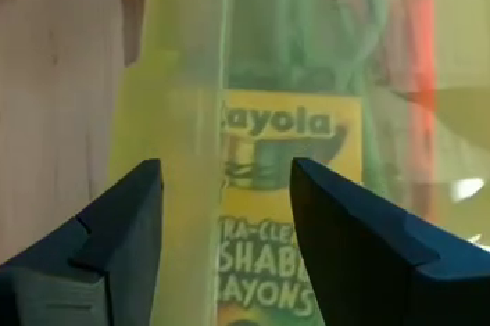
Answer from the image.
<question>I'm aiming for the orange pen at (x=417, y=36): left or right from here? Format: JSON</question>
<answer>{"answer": "right"}</answer>
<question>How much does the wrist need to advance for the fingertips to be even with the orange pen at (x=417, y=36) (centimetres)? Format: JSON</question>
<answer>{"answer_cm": 11.9}</answer>
